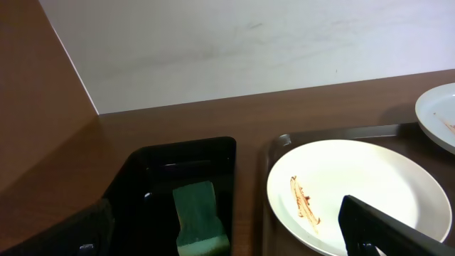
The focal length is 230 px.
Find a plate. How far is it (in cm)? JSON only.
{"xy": [338, 168], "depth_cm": 32.7}
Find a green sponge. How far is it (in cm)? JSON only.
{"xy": [202, 240], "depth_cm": 24.3}
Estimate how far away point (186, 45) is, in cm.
58.1
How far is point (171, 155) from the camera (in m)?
0.406
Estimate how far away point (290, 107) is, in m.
0.522
